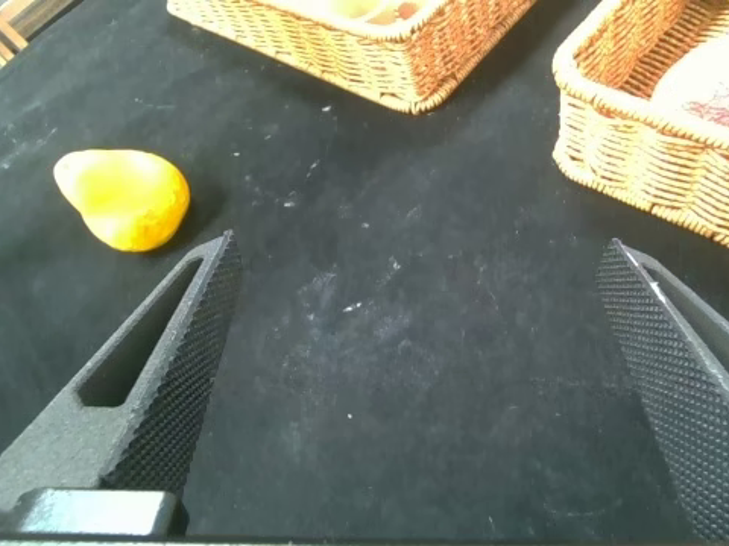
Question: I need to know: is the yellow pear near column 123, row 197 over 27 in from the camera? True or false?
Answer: False

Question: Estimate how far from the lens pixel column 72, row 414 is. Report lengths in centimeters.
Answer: 8.2 cm

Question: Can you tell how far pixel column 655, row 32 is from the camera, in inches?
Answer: 11.8 in

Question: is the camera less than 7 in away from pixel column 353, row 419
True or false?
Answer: False

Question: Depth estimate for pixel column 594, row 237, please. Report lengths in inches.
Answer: 10.5 in

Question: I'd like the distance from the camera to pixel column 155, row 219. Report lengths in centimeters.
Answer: 35.1 cm

